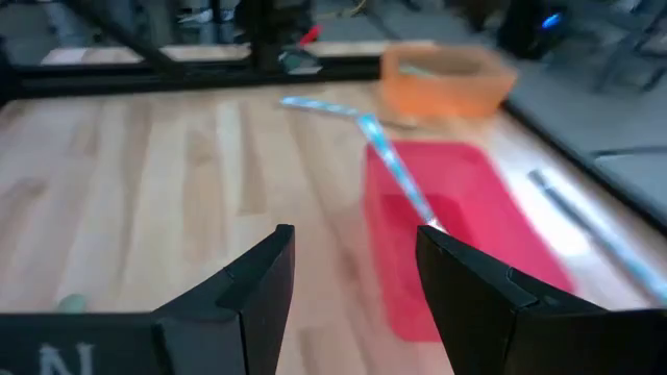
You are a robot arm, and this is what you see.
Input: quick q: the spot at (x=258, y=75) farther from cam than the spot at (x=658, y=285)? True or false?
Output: True.
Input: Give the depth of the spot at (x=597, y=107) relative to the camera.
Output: 248.9 centimeters.
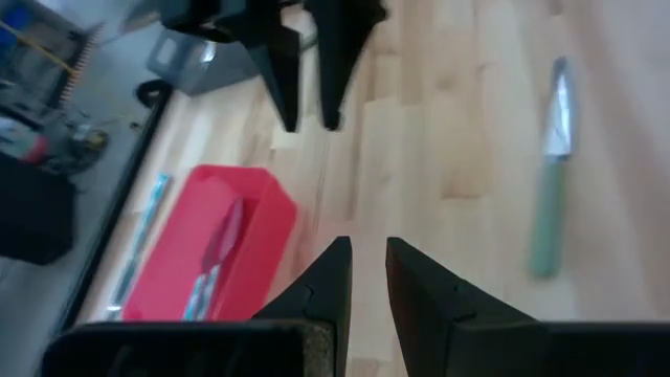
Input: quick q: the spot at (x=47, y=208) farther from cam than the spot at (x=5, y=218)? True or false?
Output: True.
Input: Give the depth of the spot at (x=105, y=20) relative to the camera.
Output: 407.7 centimeters.
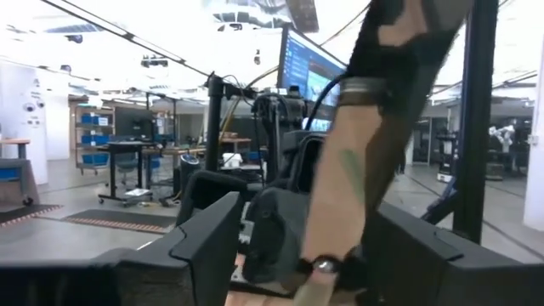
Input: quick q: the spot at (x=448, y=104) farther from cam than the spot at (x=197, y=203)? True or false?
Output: True.
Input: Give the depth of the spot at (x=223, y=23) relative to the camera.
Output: 388.7 centimeters.
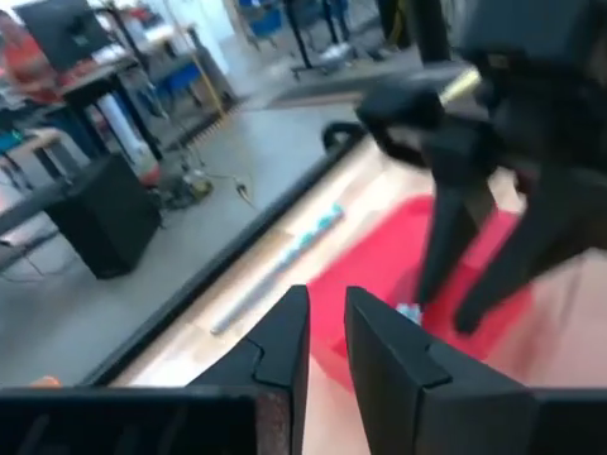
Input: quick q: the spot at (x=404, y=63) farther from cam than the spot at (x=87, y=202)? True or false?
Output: True.
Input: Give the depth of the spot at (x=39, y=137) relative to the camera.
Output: 239.1 centimeters.
